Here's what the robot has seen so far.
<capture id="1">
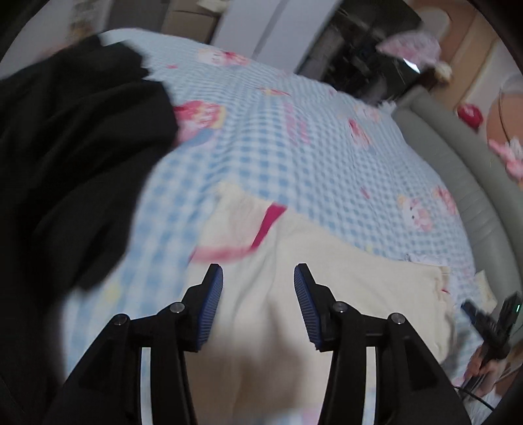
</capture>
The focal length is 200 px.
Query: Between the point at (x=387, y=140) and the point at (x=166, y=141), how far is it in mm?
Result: Around 810 millimeters
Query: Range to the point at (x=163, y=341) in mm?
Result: Around 51 millimeters
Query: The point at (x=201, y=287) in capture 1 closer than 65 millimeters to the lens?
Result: No
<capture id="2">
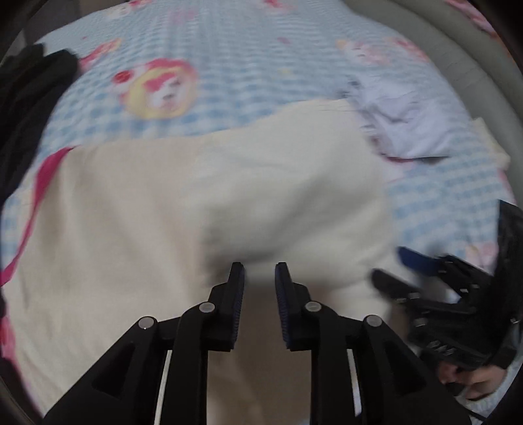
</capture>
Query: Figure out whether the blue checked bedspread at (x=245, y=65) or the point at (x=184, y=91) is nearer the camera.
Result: The point at (x=184, y=91)
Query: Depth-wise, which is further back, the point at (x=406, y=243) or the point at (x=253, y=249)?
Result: The point at (x=406, y=243)
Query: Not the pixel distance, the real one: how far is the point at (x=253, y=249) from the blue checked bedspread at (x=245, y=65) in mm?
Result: Around 314 millimeters
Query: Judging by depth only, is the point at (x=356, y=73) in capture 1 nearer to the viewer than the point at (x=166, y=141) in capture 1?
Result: No
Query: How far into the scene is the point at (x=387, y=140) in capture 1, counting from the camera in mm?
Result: Around 664 millimeters
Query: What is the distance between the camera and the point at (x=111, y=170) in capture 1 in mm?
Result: Around 171 millimeters
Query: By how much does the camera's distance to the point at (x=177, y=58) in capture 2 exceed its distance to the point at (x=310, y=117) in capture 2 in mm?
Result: Around 67 millimeters
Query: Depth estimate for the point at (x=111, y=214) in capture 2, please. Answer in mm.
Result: Around 121 millimeters
